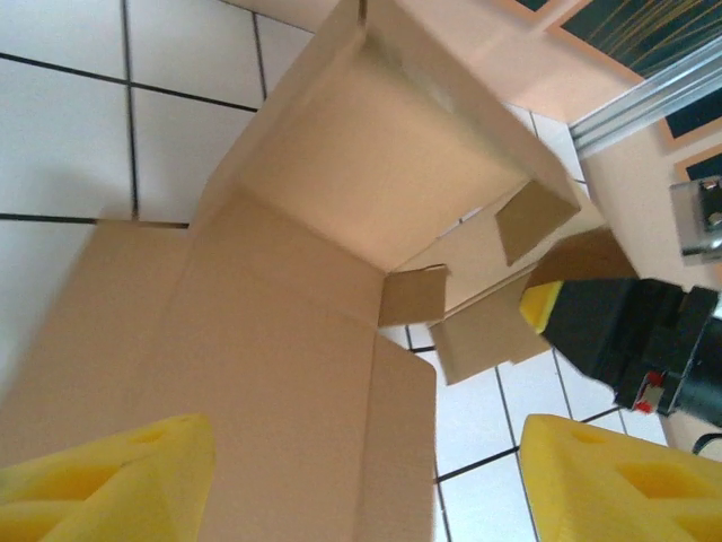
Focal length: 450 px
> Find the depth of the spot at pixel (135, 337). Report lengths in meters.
0.237 m
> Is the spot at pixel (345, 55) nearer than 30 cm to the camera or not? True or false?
true
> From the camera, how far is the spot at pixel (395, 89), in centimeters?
22.8 cm
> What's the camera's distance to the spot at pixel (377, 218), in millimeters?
319 mm
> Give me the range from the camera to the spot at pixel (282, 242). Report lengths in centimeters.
31.2 cm
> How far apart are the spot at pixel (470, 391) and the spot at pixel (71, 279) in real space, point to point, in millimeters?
312 mm
